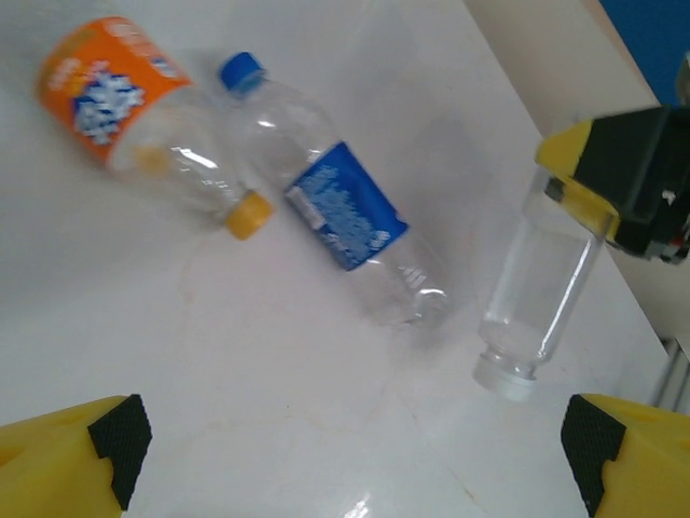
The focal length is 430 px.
Q: Is the straight-line distance from the robot's fingertips to the orange-labelled bottle at (119, 96) at most 400 millimetres?
[a] No
[b] Yes
A: b
Q: In terms of the image's left and right, which way does the orange-labelled bottle at (119, 96) go to reach the blue-labelled bottle at (348, 204)?
[a] right
[b] left
A: a
